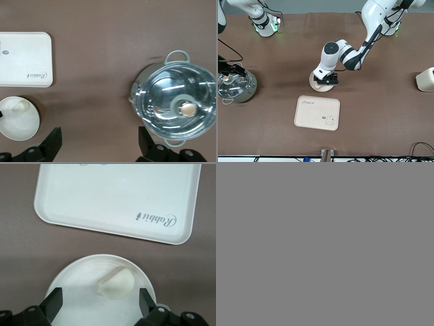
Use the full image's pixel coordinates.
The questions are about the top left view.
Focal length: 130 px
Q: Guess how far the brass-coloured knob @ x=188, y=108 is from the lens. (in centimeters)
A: It's about 33.7 centimeters away.
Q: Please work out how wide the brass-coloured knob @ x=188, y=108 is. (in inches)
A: Best guess: 1.7 inches.
